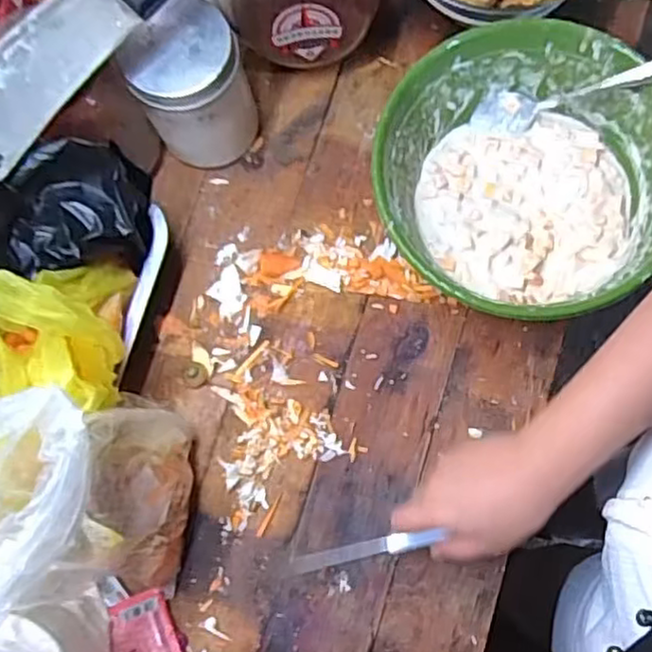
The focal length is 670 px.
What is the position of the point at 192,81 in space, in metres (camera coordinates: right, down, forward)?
(-0.095, -0.178, 0.552)

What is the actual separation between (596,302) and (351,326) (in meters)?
0.207

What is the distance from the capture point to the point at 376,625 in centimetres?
50.5

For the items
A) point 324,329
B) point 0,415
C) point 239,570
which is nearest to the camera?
point 0,415

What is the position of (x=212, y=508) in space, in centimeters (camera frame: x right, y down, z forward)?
(-9.1, 15.1, 55.5)

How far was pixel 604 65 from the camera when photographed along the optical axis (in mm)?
553

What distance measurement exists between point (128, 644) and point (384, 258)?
37.2 centimetres

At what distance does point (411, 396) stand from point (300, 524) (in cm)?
13.9

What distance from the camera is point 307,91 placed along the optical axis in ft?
2.156

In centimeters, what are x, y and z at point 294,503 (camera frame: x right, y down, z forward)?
(-2.5, 14.6, 54.6)

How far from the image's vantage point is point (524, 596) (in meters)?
0.985

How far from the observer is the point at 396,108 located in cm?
55.2

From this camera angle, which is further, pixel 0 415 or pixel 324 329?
pixel 324 329

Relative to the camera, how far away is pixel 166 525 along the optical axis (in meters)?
0.527

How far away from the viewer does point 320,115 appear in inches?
25.56

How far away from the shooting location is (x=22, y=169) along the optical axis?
0.533 metres

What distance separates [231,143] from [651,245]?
36.2 centimetres

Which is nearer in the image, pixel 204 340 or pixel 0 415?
pixel 0 415

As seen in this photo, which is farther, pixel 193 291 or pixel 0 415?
pixel 193 291

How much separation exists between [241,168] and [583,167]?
0.299m

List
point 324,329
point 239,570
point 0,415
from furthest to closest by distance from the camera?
point 324,329, point 239,570, point 0,415

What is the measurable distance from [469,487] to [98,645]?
12.17 inches

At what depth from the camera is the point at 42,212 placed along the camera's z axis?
55.7 cm
